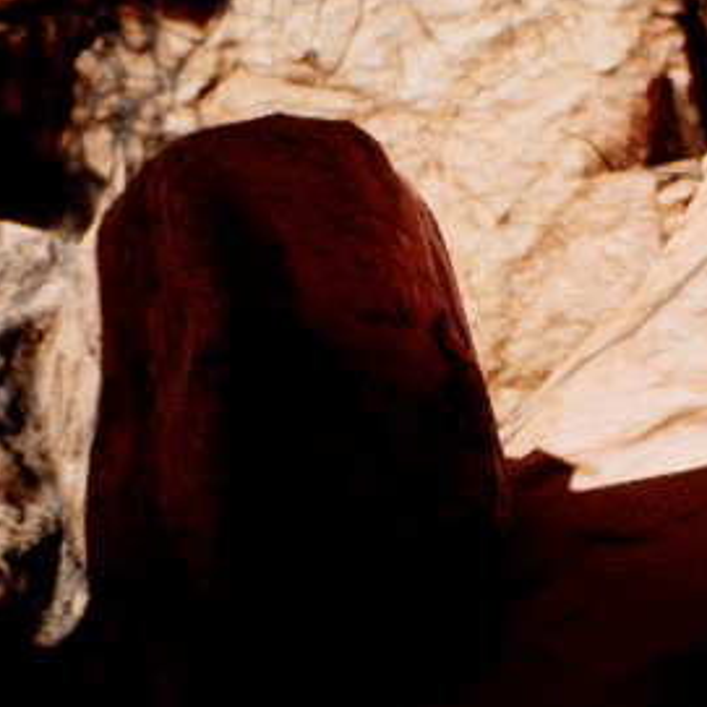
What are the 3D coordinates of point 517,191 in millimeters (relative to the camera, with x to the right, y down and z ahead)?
(2791, -2531, 14314)

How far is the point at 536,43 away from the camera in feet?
58.9

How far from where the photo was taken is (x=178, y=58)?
62.1 ft

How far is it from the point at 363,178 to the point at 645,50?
14185mm

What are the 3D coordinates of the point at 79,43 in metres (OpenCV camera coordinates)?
(-5.00, -5.62, 18.72)

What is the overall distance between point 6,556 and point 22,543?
0.16 meters

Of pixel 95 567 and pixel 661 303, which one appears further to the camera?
pixel 661 303

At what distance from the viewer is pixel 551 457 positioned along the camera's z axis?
756cm

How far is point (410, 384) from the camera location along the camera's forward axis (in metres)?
4.41

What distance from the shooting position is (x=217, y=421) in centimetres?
439

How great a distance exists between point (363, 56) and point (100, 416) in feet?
46.3

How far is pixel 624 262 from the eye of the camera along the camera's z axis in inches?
509

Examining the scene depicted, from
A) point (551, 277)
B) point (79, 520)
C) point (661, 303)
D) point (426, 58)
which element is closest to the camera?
point (79, 520)

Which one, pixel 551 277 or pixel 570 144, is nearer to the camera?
pixel 551 277

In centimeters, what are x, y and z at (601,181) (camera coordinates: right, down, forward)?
(427, -280, 1456)

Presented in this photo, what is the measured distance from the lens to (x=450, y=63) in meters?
18.4

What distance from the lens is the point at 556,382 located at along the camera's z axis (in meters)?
11.0

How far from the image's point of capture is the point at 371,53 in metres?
18.9

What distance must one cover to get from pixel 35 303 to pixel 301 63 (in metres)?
12.3

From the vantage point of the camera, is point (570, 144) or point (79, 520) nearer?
point (79, 520)

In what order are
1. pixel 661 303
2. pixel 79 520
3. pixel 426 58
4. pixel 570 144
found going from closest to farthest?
pixel 79 520 → pixel 661 303 → pixel 570 144 → pixel 426 58

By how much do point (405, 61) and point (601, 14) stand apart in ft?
13.1

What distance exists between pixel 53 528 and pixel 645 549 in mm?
4580
